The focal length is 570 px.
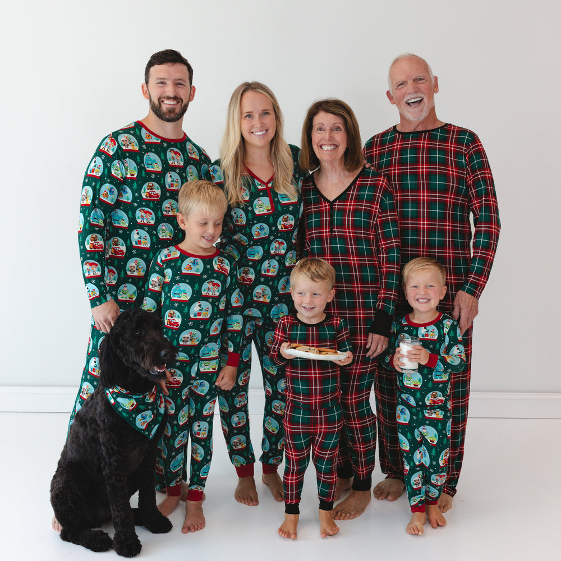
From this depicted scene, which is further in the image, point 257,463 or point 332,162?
point 257,463

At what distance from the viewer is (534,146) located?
3.61m

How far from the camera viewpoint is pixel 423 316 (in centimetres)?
246

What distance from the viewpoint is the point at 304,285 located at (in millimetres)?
2307

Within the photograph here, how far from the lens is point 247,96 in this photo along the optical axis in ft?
8.28

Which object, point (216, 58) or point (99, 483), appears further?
point (216, 58)

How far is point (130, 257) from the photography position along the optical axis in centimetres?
252

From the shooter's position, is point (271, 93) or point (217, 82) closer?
point (271, 93)

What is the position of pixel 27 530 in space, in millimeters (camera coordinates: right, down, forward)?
(-1101, 1089, 2473)

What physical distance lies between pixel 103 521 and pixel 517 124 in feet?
10.6

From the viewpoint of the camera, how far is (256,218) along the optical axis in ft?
8.34

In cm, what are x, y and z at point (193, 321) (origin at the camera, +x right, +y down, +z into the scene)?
(-36, 17, 237)

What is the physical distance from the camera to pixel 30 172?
143 inches

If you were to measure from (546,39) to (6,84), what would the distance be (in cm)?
337

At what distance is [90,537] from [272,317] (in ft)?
3.85

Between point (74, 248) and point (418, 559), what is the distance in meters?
2.71

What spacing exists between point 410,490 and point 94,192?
6.18 feet

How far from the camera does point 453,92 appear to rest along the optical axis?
353cm

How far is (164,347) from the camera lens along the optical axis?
2.10 metres

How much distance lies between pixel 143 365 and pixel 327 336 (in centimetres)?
75

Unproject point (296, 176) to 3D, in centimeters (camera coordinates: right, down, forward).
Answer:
(7, -49, 266)
